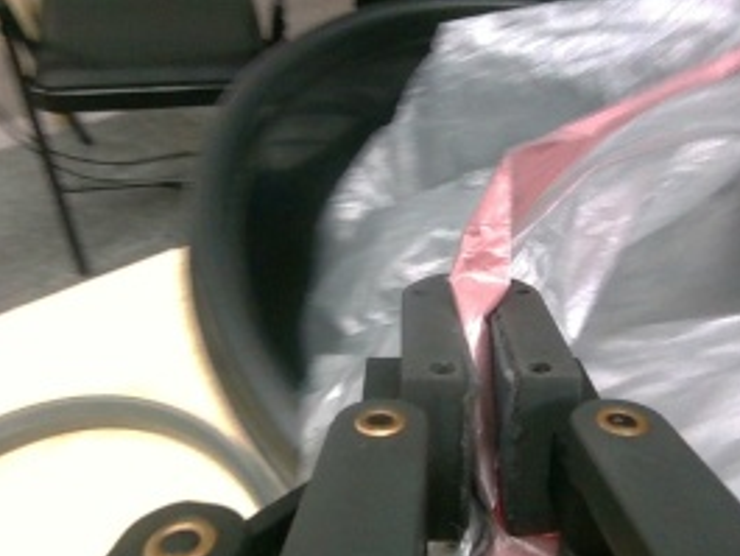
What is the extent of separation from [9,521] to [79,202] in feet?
3.894

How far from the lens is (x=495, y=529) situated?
0.080 metres

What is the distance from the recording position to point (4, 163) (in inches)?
57.83

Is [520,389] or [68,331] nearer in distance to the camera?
[520,389]

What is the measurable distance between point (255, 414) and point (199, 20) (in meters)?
1.210

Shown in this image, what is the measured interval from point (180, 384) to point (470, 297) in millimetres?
364

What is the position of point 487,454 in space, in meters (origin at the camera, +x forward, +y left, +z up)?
(0.082, -0.016, -0.024)

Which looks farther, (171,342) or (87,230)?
(87,230)

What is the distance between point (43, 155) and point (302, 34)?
1.066m

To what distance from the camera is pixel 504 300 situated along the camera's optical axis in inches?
3.70

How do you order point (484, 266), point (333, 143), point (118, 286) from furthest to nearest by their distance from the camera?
point (118, 286)
point (333, 143)
point (484, 266)

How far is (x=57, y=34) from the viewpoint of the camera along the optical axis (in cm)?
109.1

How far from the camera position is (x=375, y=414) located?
7.0 centimetres

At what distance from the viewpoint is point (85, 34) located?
43.35 inches

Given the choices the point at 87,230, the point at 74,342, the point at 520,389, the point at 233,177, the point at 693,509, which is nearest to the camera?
the point at 693,509

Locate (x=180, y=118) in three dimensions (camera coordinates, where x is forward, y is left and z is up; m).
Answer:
(1.636, 0.497, 0.419)

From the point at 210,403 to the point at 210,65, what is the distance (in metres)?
0.844

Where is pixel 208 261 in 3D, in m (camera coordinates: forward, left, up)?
(0.147, 0.038, 0.004)

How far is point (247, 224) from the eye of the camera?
0.566ft

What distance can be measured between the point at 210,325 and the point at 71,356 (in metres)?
0.338

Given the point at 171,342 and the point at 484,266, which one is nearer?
the point at 484,266

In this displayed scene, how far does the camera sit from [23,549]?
0.348 meters

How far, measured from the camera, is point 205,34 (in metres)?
1.143
